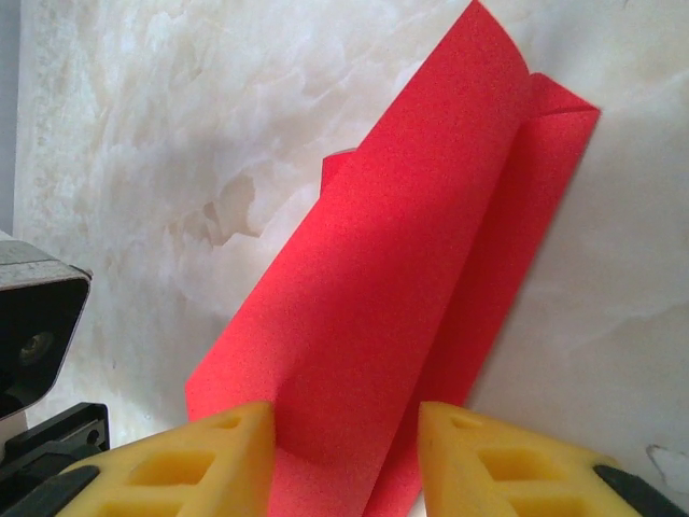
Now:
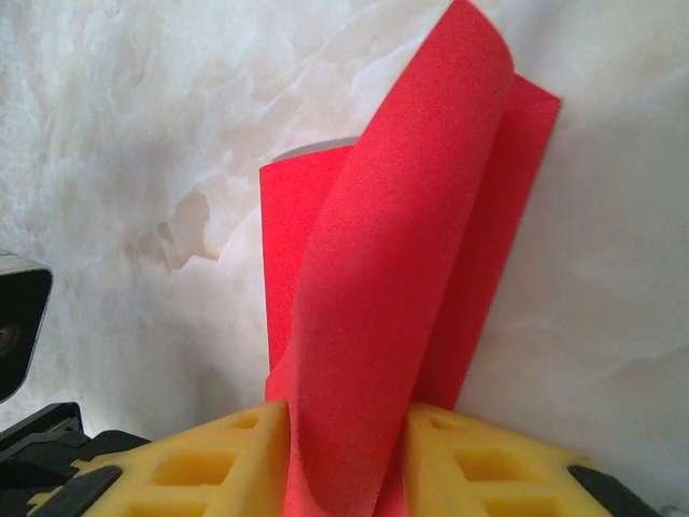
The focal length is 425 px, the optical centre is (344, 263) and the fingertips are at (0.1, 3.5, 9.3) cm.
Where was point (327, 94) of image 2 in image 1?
[373, 90]
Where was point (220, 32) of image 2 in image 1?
[277, 33]
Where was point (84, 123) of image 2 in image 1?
[139, 112]
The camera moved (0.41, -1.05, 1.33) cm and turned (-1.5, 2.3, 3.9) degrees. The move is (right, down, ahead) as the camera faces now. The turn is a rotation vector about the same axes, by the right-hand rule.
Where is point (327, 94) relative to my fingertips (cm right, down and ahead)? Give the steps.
Same point in image 1: (373, 90)
Lens distortion: small
Corrected for the turn = (373, 90) rotated by (1.5, -2.3, -3.9) degrees = (344, 76)
Parallax in y = 76 - 94 = -18 px
Pixels from centre = 76 - 263 = -187 px
Depth = (focal length * move down - pixels from centre * move ahead) / parallax = (425 * (-1.05) - (-187) * 1.33) / (-18) = (-446.25 - (-248.71)) / (-18) = -197.54 / (-18) = 11.0 cm
Right of the camera = (x - centre x) * depth / focal length = (327 - 344) * 11.0 / 425 = -0.4 cm
Down from the camera = (y - centre y) * depth / focal length = (94 - 263) * 11.0 / 425 = -4.4 cm
From the fingertips = (right, down, depth) - fingertips = (-0.4, -4.4, 11.0) - (0.1, 3.5, 9.3) = (-0.5, -7.9, 1.7) cm
Would the fingertips close on that exact spot? no
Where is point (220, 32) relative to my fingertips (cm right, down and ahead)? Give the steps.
Same point in image 1: (277, 33)
Lens distortion: small
Corrected for the turn = (277, 33) rotated by (1.5, -2.3, -3.9) degrees = (242, 22)
Parallax in x = 242 - 220 = 22 px
Pixels from centre = 242 - 344 = -102 px
Depth = (focal length * move right - pixels from centre * move ahead) / parallax = (425 * 0.41 - (-102) * 1.33) / 22 = (174.25 - (-135.66)) / 22 = 309.91 / 22 = 14.1 cm
Right of the camera = (x - centre x) * depth / focal length = (220 - 344) * 14.1 / 425 = -4.1 cm
Down from the camera = (y - centre y) * depth / focal length = (32 - 263) * 14.1 / 425 = -7.7 cm
From the fingertips = (right, down, depth) - fingertips = (-4.1, -7.7, 14.1) - (0.1, 3.5, 9.3) = (-4.2, -11.2, 4.8) cm
Would the fingertips close on that exact spot? no
